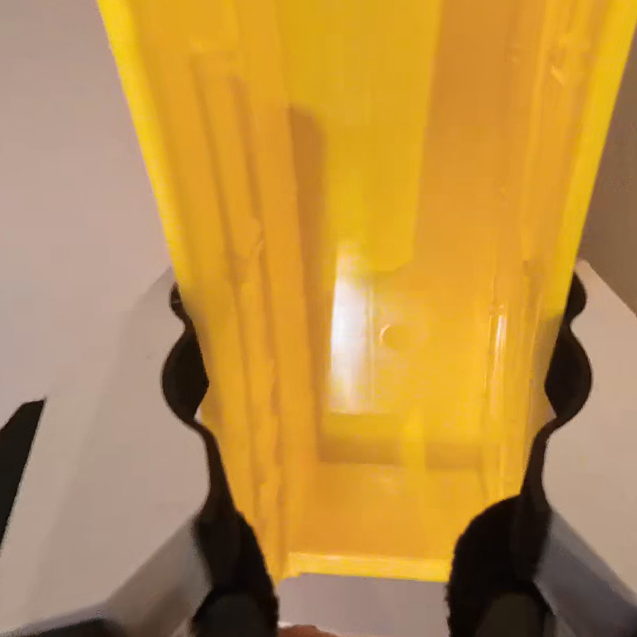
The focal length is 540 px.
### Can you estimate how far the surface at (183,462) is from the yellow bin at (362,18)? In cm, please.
15.2 cm

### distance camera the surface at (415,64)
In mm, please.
175 mm

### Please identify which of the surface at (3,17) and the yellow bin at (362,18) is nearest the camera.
the yellow bin at (362,18)

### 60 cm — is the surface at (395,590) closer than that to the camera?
yes

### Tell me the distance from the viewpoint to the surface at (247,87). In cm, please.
14.4 cm

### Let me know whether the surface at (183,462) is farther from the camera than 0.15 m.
no

